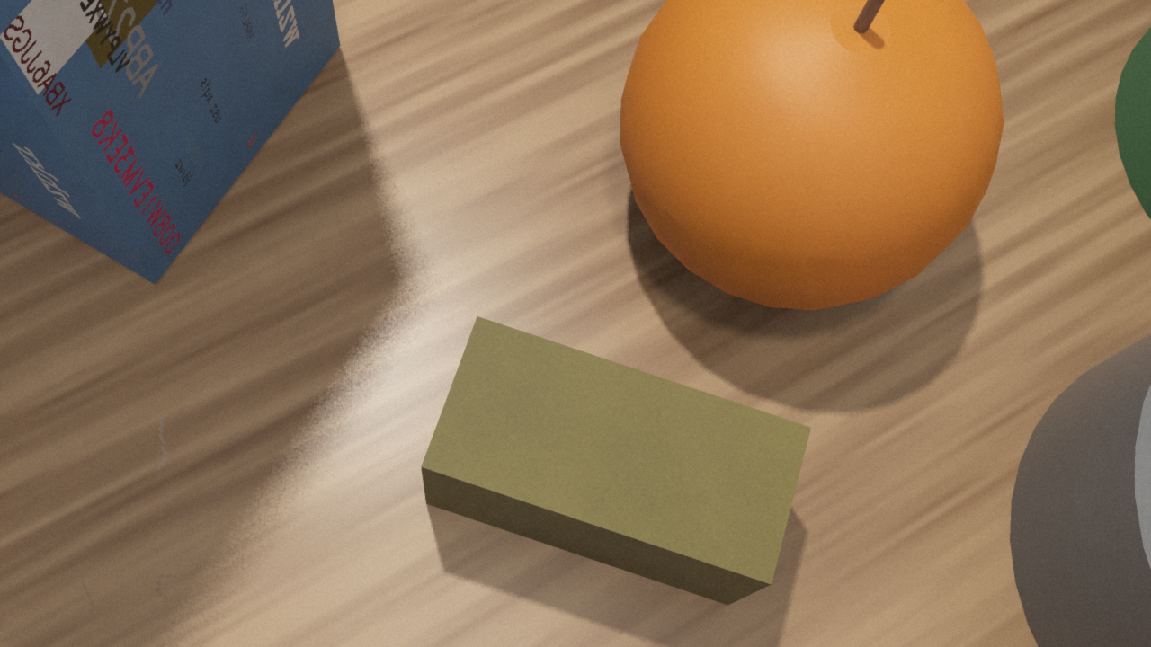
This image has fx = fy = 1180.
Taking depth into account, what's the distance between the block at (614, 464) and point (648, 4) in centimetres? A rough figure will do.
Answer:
About 12 centimetres.
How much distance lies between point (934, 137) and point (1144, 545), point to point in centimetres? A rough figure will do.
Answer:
About 8 centimetres.
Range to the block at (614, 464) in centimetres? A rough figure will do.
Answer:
About 21 centimetres.
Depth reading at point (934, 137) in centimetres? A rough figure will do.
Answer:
About 20 centimetres.
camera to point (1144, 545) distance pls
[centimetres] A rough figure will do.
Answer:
About 20 centimetres.
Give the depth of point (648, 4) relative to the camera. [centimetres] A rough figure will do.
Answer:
About 28 centimetres.
